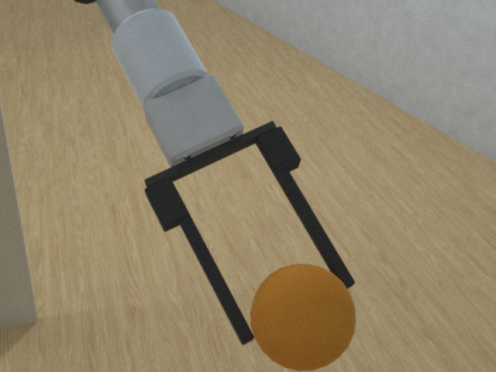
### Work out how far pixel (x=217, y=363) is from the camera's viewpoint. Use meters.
Pixel (x=217, y=363) has a depth from the camera of 1.74 m.

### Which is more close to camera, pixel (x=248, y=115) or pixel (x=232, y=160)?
Comparing pixel (x=248, y=115) with pixel (x=232, y=160), the nearer to the camera is pixel (x=232, y=160).

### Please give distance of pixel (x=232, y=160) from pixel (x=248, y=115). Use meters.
From pixel (x=232, y=160) to pixel (x=248, y=115) it is 0.51 m.

